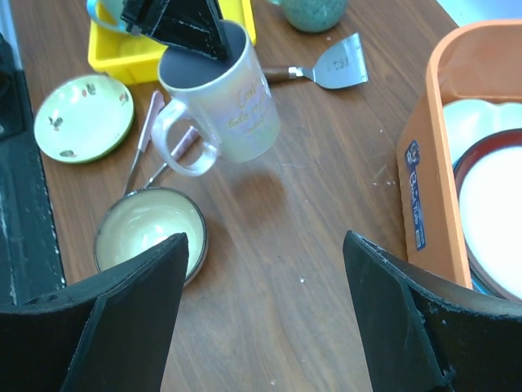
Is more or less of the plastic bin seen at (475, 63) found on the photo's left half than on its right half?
Less.
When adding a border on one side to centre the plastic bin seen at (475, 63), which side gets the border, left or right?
Right.
